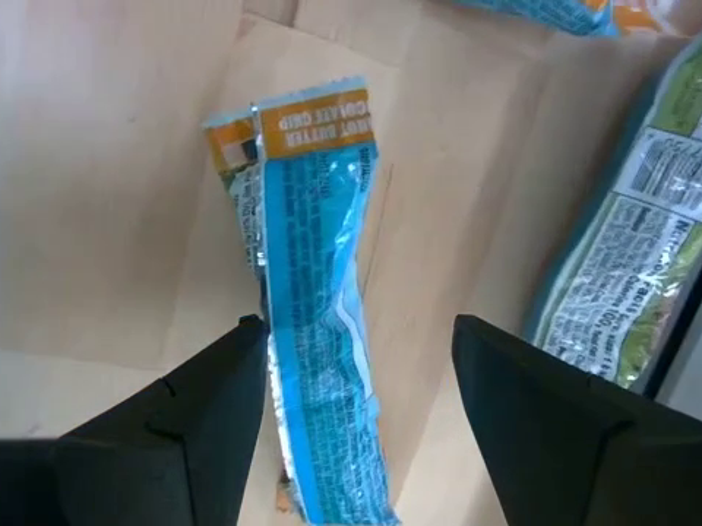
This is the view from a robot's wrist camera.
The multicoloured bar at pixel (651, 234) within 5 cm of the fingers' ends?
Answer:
No.
